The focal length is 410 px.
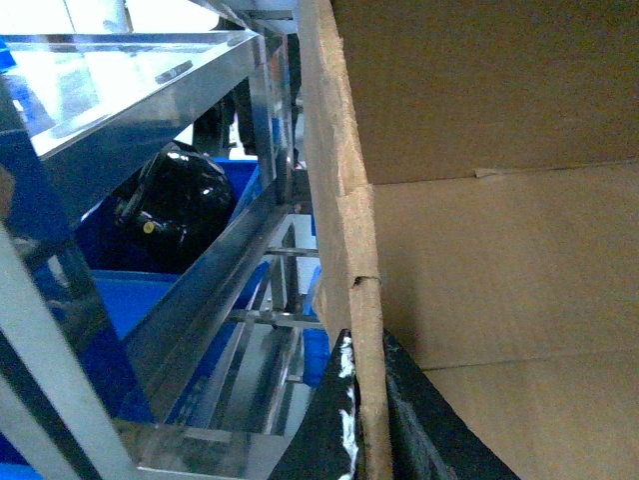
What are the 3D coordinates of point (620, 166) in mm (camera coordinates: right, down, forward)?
(249, -71, 345)

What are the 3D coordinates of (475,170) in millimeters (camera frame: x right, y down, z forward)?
(123, -66, 339)

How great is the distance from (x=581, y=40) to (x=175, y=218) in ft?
2.685

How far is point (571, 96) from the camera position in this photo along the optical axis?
27.3 cm

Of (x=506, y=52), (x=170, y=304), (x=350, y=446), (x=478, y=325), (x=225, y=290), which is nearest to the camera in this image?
(x=350, y=446)

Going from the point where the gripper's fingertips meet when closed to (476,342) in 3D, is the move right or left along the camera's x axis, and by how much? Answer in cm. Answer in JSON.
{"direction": "right", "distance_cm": 9.0}

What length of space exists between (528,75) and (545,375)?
7.51 inches

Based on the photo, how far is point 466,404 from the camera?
0.819ft

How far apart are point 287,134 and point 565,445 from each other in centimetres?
84.5

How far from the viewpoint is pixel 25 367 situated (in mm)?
284

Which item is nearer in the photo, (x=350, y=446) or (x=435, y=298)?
(x=350, y=446)

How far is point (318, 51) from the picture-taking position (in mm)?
118

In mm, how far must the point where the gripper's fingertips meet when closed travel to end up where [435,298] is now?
201

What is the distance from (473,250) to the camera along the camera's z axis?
12.21 inches

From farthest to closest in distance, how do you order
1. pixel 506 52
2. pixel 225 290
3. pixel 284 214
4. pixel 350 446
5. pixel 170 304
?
1. pixel 284 214
2. pixel 225 290
3. pixel 170 304
4. pixel 506 52
5. pixel 350 446

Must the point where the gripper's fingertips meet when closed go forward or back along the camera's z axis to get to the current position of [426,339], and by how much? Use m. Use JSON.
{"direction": "forward", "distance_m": 0.173}

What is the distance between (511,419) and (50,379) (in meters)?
0.298

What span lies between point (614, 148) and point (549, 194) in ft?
0.204

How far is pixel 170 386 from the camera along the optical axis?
41.6cm

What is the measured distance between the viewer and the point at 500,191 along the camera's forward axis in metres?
0.338

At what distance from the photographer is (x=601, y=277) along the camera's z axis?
0.293 m

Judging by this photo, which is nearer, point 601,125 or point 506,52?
point 506,52

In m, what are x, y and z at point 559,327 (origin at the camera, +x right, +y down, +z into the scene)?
(0.157, 0.054, 0.274)

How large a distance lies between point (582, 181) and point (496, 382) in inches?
7.70

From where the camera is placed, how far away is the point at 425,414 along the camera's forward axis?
0.070 m

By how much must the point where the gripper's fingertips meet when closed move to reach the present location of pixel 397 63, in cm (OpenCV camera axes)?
(3.1, -13.1, 13.7)

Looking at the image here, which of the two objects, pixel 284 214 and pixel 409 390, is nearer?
pixel 409 390
